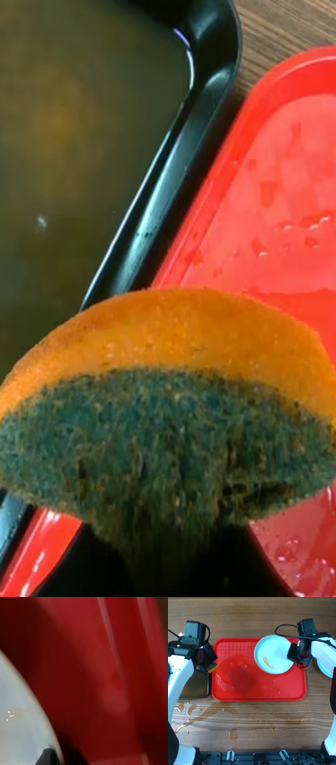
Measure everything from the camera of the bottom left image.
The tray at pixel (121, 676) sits 4 inches from the camera.
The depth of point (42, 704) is 4 inches.
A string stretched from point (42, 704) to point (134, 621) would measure 2 inches.
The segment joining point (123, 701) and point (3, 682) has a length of 2 inches.
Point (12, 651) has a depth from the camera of 4 inches.
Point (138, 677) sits 4 inches from the camera.
